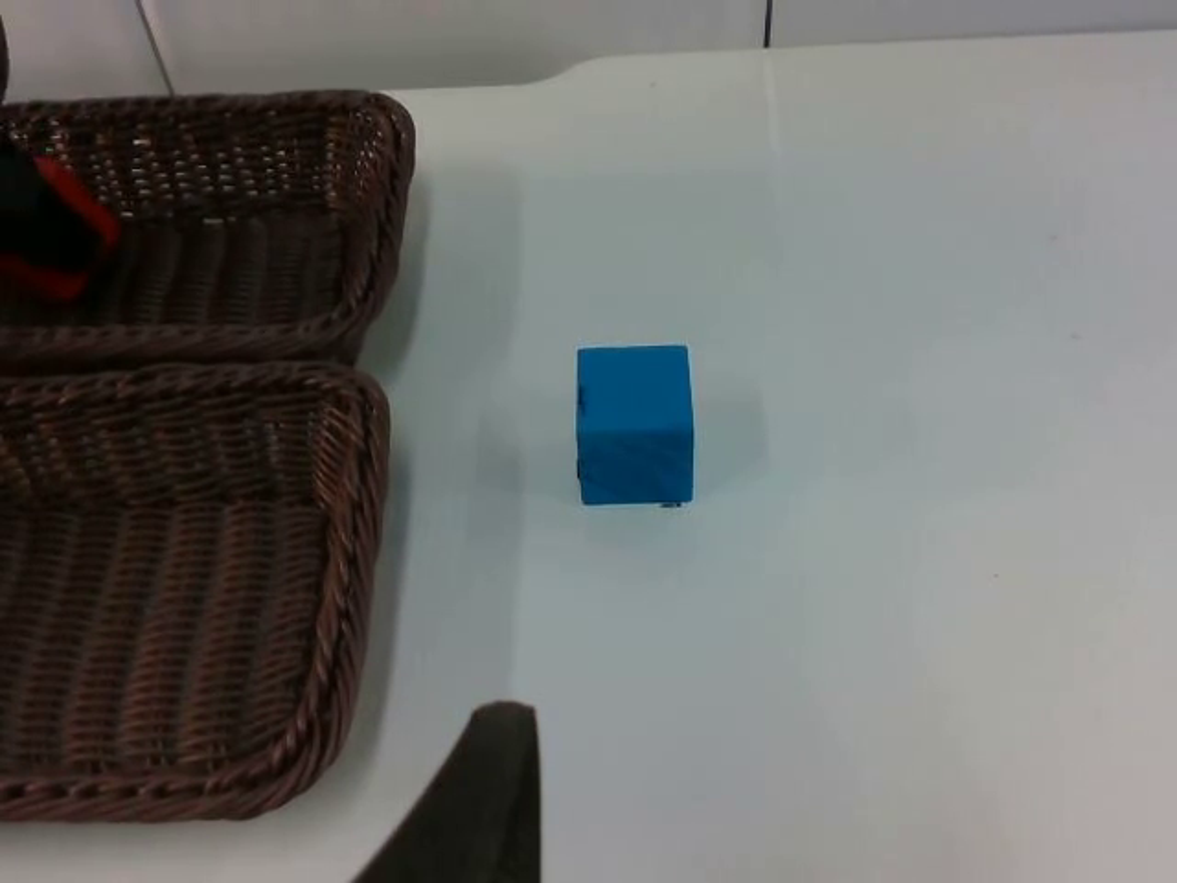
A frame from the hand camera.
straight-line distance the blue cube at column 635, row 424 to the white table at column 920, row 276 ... 20.5 centimetres
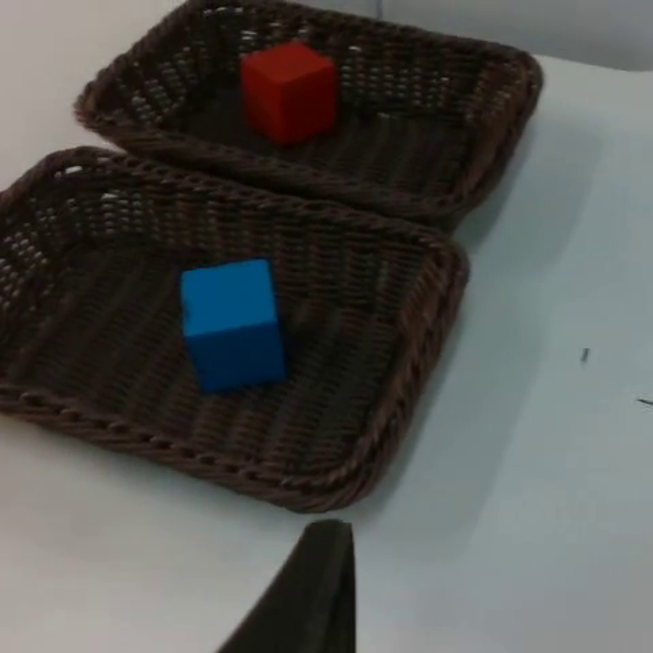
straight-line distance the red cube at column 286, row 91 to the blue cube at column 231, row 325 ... 21.8 centimetres
